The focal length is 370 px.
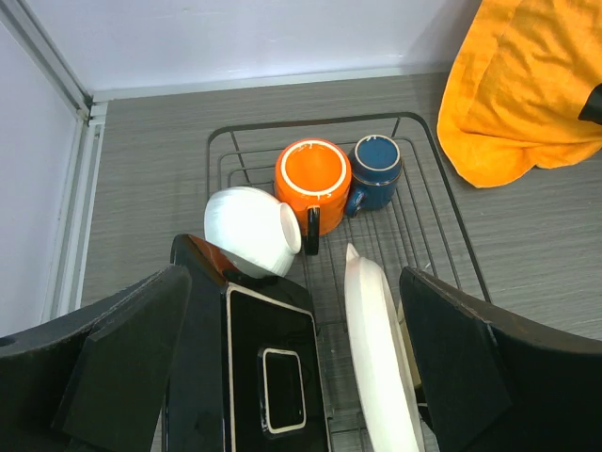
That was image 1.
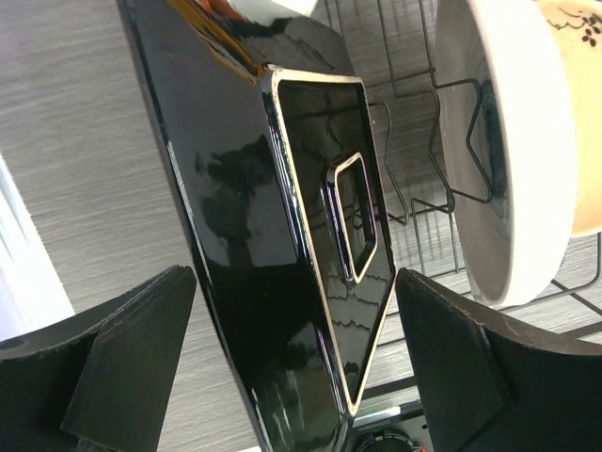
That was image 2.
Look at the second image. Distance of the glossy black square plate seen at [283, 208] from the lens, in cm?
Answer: 12 centimeters
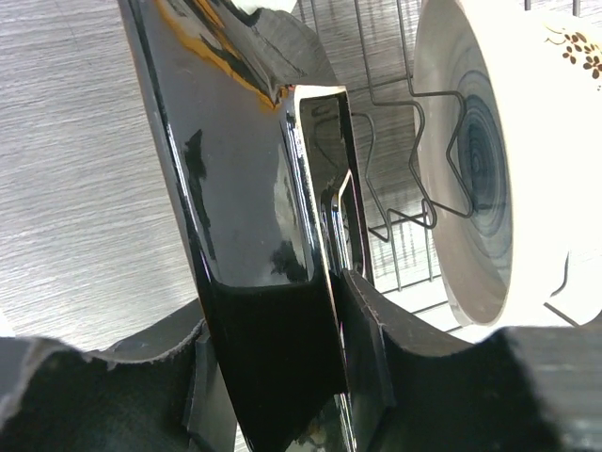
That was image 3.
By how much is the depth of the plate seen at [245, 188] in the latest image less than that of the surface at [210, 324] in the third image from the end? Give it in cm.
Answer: 16 centimeters
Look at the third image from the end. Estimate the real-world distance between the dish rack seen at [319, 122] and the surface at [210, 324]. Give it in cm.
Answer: 40 centimeters
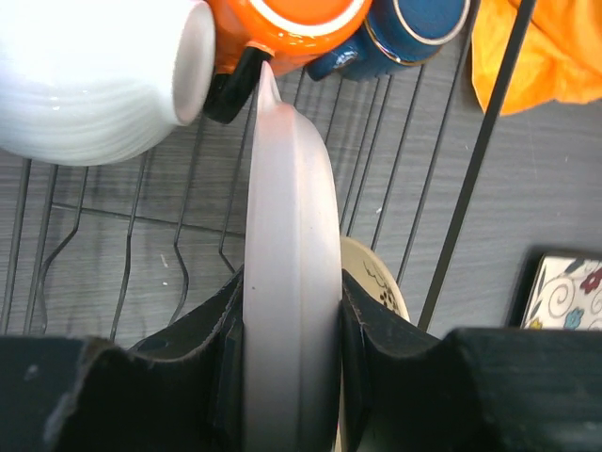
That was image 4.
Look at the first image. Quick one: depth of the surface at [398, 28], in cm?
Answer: 57 centimeters
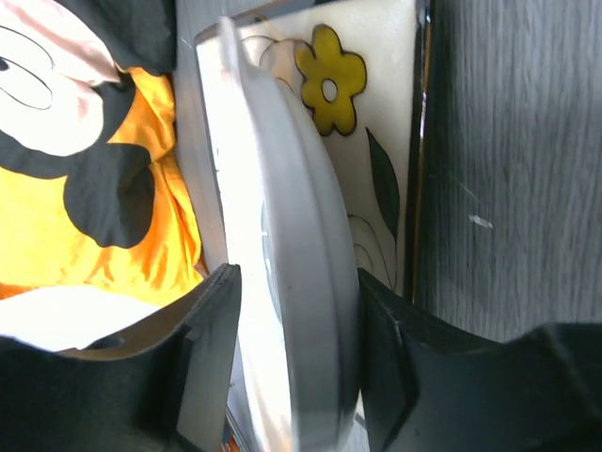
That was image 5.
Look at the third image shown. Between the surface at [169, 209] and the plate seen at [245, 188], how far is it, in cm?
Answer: 22 centimeters
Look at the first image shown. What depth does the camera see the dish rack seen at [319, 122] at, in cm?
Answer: 56 centimeters
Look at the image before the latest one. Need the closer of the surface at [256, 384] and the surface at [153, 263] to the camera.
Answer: the surface at [256, 384]
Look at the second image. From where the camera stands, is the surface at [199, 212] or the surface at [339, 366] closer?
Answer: the surface at [199, 212]
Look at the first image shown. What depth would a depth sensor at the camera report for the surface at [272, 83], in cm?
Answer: 60 centimeters
